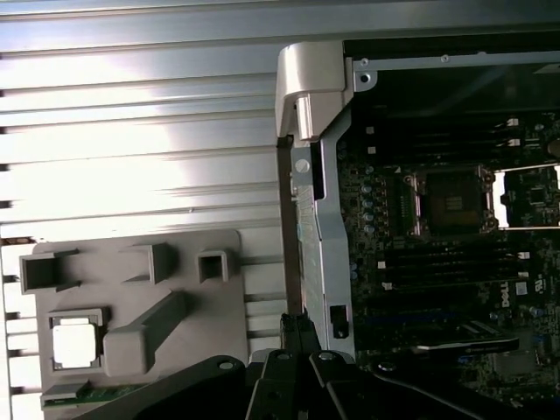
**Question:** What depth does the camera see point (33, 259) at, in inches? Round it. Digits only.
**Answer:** 13

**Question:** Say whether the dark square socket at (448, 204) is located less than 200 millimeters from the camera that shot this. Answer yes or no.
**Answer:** no

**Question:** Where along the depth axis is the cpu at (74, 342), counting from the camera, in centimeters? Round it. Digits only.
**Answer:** 35

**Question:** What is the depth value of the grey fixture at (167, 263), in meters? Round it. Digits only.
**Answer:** 0.37

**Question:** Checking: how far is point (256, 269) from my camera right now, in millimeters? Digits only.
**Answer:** 373

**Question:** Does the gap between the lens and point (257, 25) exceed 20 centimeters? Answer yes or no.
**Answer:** yes

